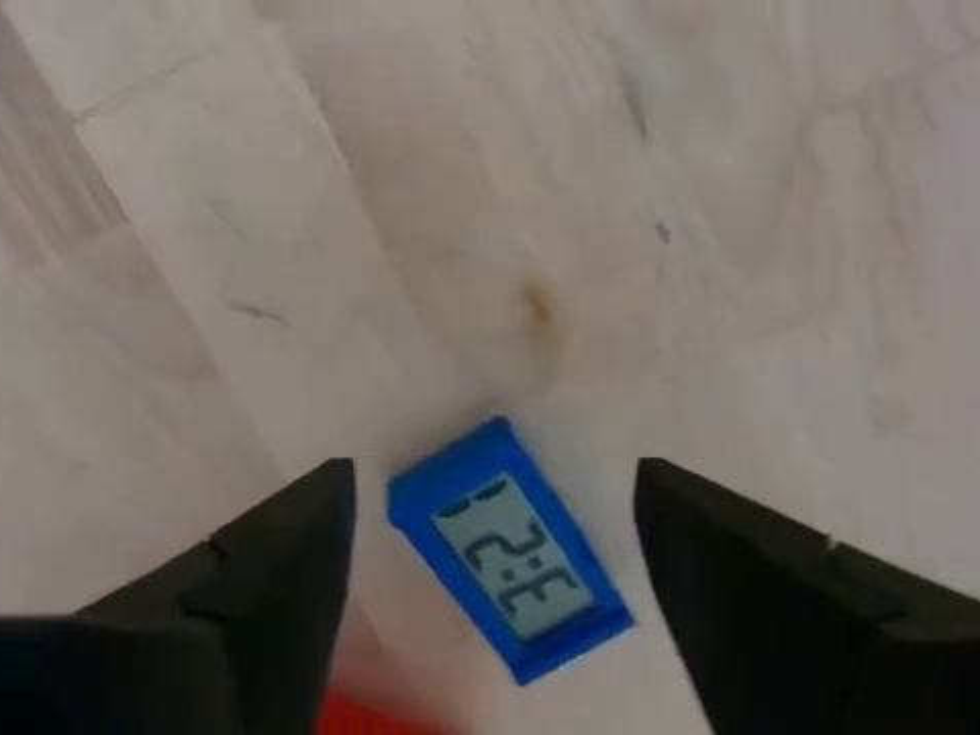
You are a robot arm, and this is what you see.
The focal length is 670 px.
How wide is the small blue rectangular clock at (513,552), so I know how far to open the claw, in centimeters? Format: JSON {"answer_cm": 3.4}
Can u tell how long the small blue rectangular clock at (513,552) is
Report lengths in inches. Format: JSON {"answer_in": 2.5}
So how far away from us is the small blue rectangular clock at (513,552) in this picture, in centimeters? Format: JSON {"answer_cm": 15.9}
